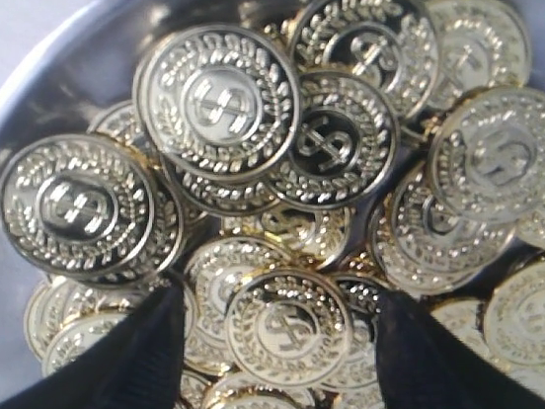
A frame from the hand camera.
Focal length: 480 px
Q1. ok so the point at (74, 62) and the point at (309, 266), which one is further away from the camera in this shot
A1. The point at (309, 266).

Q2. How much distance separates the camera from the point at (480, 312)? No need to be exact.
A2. 133 millimetres.

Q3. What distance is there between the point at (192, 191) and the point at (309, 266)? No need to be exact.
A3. 36 millimetres.

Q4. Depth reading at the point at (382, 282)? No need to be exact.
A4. 129 millimetres.

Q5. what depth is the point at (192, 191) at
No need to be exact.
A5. 116 millimetres.

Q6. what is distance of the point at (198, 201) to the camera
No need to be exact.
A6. 117 millimetres.

